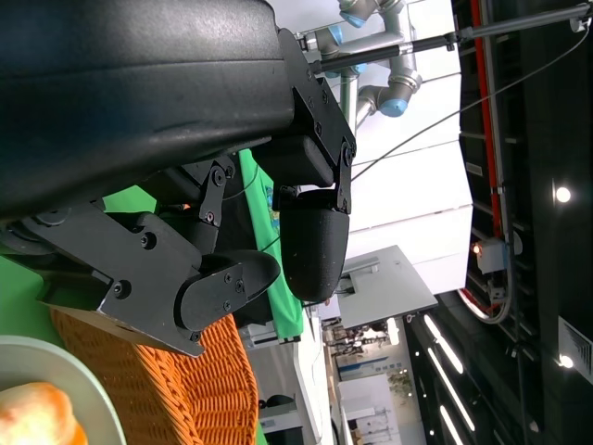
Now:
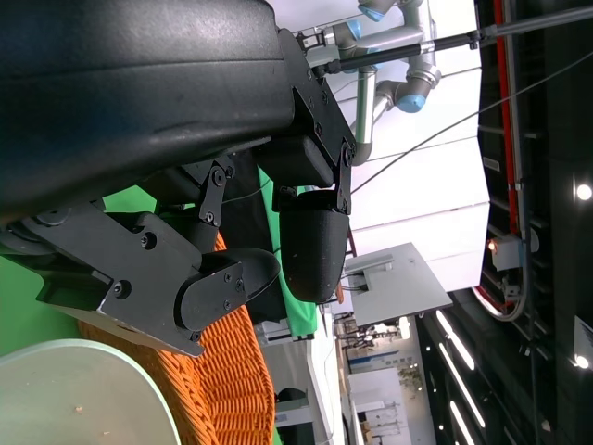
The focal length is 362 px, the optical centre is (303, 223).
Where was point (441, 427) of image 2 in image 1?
[432, 433]
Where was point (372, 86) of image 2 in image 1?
[354, 91]
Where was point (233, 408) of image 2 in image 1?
[216, 406]
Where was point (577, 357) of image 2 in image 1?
[562, 357]
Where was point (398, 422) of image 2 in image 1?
[389, 428]
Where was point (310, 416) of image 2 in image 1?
[299, 421]
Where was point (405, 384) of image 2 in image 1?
[395, 390]
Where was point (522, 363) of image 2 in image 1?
[509, 365]
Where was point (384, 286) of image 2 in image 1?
[370, 289]
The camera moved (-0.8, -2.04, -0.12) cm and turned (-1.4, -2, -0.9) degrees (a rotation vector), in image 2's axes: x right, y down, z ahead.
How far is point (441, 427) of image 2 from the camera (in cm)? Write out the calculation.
Same point in image 1: (432, 433)
Lens distortion: small
With the camera's turn undone = (432, 433) rotated by (1.4, 2, 0.9) degrees = (441, 426)
Disparity in y = 426 - 427 = -1 px, too small to triangulate
Estimated depth ≈ 487.4 cm
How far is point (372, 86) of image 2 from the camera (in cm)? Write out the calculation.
Same point in image 1: (354, 91)
Lens distortion: small
With the camera's turn undone = (354, 91) rotated by (1.4, 2, 0.9) degrees = (370, 81)
Disparity in y = 81 - 86 = -5 px, too small to triangulate
Estimated depth ≈ 136.9 cm
